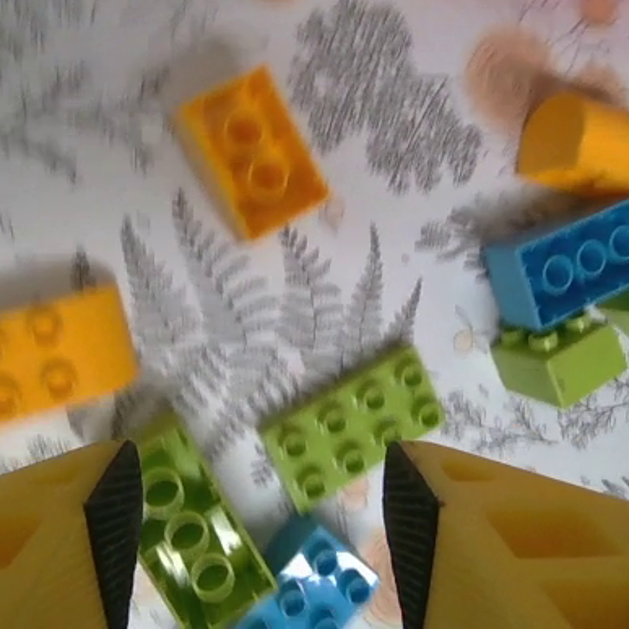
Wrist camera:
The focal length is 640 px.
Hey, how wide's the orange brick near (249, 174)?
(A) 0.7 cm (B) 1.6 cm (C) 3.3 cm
C
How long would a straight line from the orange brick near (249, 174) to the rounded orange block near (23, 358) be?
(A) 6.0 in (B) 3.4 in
B
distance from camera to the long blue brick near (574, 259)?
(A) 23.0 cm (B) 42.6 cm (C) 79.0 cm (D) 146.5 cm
A
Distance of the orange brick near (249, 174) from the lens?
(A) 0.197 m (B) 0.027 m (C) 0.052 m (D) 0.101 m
A
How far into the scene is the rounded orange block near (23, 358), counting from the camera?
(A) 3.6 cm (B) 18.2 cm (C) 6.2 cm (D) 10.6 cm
B
